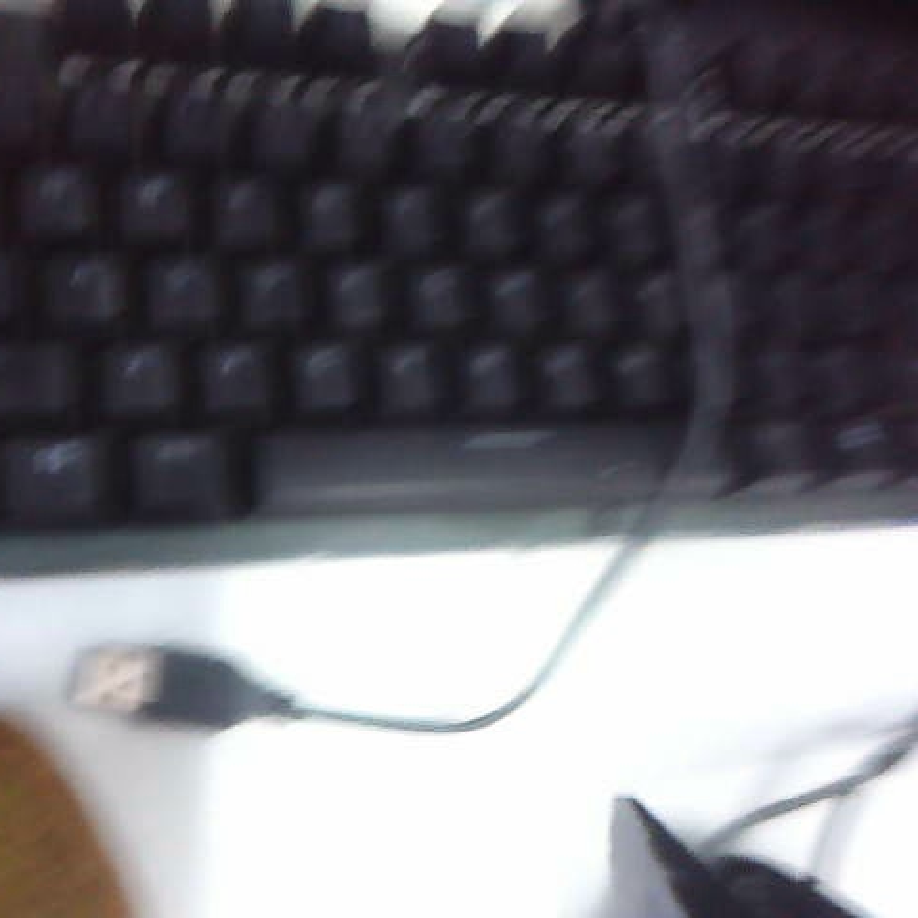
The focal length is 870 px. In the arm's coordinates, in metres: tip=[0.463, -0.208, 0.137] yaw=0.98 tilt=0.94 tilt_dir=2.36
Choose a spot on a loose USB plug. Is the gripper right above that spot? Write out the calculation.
Loose USB plug: pixel (155, 685)
Where the gripper would land: (185, 820)
Error right in the picture: about -0.009 m
Error up in the picture: about 0.026 m
Picture right, in the arm's axes = (cos(yaw), sin(yaw)) = (cos(0.98), sin(0.98)) = (0.557, 0.830)
Picture up, in the arm's axes = (-sin(yaw), cos(yaw)) = (-0.830, 0.557)
Move = error right * picture right + error up * picture up = -0.009 * (0.557, 0.830) + 0.026 * (-0.830, 0.557) = (-0.027, 0.007) m
New position = tip + move = (0.463, -0.208) + (-0.027, 0.007) = (0.436, -0.201) m
Length of the move = sqrt((-0.027)^2 + 0.007^2) = 0.028 m
Lined up (within 0.02 m)? 0.028 >= 0.02, so no
